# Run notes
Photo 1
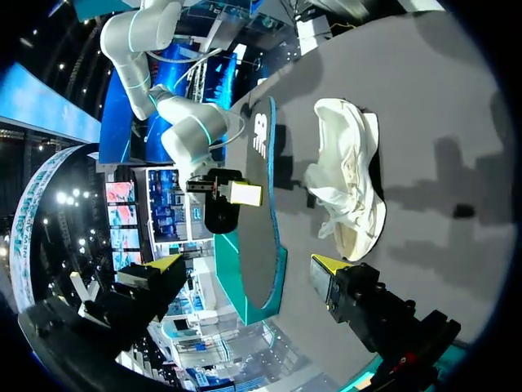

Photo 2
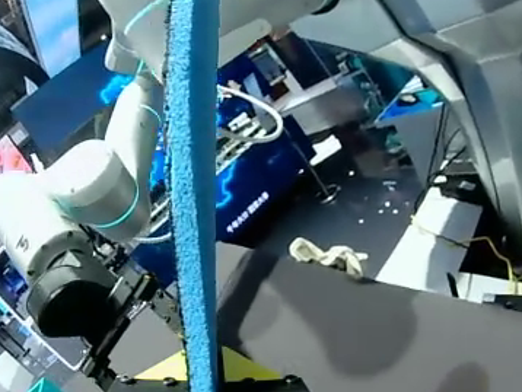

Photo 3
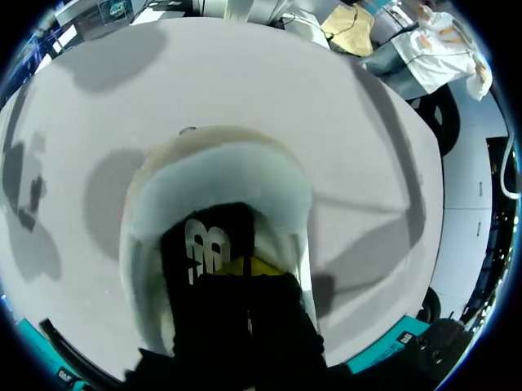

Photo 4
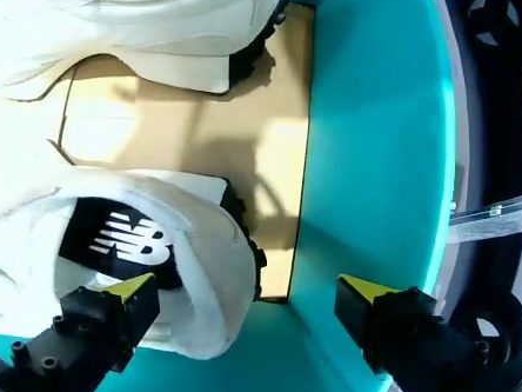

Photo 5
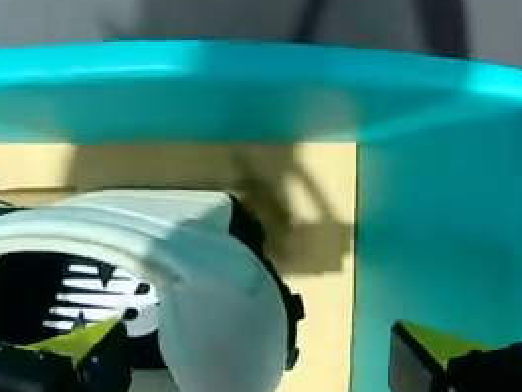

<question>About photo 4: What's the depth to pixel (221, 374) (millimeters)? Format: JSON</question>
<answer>{"answer_mm": 107}</answer>
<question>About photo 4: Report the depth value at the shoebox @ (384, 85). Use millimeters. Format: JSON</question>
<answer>{"answer_mm": 106}</answer>
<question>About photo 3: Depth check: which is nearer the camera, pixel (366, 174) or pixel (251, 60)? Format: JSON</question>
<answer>{"answer": "pixel (251, 60)"}</answer>
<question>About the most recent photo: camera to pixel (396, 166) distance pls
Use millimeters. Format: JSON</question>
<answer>{"answer_mm": 169}</answer>
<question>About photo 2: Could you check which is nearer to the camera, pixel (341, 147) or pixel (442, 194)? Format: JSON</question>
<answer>{"answer": "pixel (442, 194)"}</answer>
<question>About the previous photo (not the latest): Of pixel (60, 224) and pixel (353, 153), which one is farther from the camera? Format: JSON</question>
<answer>{"answer": "pixel (353, 153)"}</answer>
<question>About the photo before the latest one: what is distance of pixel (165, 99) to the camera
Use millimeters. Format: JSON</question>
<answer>{"answer_mm": 174}</answer>
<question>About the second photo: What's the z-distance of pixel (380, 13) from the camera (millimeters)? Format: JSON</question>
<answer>{"answer_mm": 362}</answer>
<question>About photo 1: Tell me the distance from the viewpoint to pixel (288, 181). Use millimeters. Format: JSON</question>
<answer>{"answer_mm": 502}</answer>
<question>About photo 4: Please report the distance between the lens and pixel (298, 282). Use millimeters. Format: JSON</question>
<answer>{"answer_mm": 190}</answer>
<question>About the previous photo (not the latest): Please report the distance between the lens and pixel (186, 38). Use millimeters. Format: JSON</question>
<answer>{"answer_mm": 113}</answer>
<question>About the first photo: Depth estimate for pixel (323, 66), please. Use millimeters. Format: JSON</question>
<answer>{"answer_mm": 324}</answer>
